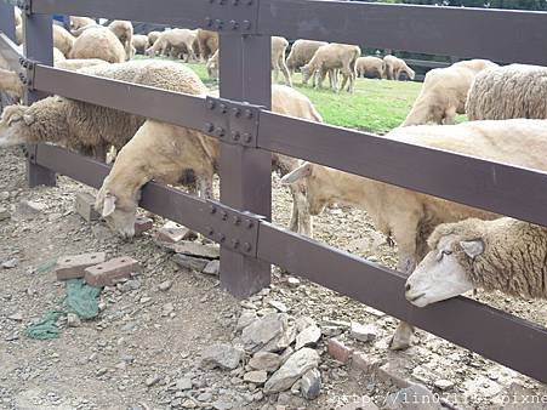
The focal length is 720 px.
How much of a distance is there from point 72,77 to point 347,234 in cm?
249

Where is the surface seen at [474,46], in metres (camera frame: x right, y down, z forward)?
(0.81, -0.64, 2.85)

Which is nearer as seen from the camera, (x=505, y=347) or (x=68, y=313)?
(x=505, y=347)

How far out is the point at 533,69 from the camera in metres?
6.85

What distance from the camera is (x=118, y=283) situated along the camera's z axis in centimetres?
474

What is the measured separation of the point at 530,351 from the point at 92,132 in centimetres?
475

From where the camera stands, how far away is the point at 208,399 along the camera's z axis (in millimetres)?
3543

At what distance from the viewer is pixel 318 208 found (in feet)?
15.6

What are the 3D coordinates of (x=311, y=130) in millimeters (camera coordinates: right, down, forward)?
(189, -374, 3595)

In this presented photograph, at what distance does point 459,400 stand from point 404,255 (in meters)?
1.02

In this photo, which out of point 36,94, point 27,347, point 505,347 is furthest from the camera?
point 36,94

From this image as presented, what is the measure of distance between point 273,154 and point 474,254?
2.80 metres

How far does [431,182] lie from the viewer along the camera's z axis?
3.03 meters

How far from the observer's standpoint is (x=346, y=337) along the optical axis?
381 centimetres

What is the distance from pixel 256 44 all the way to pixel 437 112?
7013 millimetres

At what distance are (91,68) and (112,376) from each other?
12.8ft

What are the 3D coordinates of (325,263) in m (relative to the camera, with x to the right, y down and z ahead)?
(0.27, 0.30, 3.69)

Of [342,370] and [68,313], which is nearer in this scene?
[342,370]

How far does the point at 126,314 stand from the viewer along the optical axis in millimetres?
4414

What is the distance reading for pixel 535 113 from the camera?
6.65 metres

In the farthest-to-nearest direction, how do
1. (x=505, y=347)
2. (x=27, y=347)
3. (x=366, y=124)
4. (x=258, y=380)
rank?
(x=366, y=124) → (x=27, y=347) → (x=258, y=380) → (x=505, y=347)

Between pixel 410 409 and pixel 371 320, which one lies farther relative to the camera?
pixel 371 320

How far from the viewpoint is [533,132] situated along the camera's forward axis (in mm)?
4053
